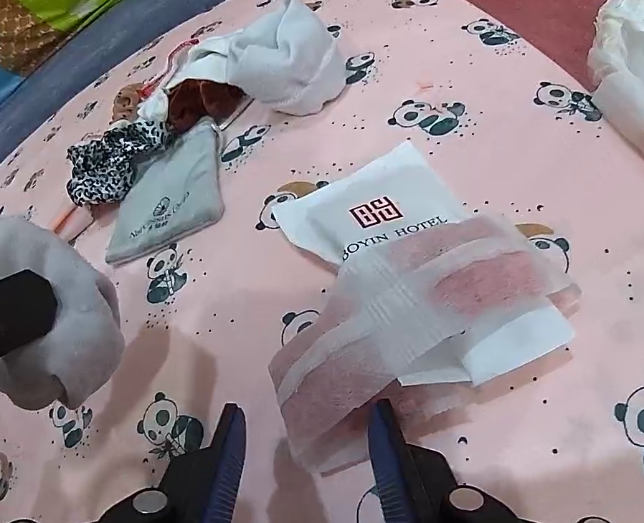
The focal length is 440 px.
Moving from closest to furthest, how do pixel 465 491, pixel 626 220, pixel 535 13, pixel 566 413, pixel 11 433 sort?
pixel 465 491
pixel 566 413
pixel 626 220
pixel 11 433
pixel 535 13

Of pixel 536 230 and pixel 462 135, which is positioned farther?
pixel 462 135

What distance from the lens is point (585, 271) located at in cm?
13.0

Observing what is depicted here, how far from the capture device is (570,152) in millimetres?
157

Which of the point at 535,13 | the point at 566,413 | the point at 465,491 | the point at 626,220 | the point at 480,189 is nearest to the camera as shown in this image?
the point at 465,491

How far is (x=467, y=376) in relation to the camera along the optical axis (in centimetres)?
11.1

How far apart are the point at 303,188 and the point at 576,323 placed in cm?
12.8

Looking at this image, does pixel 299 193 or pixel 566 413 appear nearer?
pixel 566 413

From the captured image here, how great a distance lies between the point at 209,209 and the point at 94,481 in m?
0.138

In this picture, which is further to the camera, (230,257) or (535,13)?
(535,13)

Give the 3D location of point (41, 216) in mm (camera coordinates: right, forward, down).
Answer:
(-225, 308, -43)

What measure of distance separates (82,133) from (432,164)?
340 millimetres

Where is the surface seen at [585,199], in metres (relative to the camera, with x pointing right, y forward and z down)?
(0.098, 0.144, -0.025)

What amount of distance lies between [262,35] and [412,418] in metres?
0.189

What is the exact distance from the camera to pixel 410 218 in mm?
151

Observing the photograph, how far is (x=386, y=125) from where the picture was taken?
0.204 metres

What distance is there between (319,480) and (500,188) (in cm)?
12.5

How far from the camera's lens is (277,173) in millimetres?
214

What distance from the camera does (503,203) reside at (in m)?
0.157

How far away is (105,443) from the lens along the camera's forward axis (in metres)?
0.166

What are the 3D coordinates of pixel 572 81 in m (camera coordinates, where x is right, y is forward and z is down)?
(0.123, 0.182, -0.092)

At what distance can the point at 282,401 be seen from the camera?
0.124m

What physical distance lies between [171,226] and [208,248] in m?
0.030
